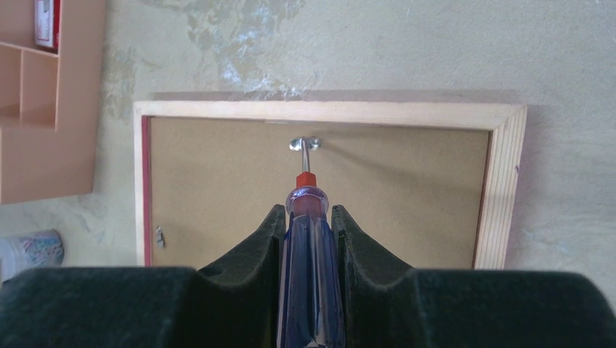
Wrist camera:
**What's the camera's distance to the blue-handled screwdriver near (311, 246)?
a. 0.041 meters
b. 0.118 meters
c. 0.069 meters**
b

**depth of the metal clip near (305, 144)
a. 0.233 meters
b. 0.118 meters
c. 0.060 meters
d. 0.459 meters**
a

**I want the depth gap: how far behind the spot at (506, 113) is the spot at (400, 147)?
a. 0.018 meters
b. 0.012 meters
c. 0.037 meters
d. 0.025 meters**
c

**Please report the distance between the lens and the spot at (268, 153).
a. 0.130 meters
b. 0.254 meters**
b

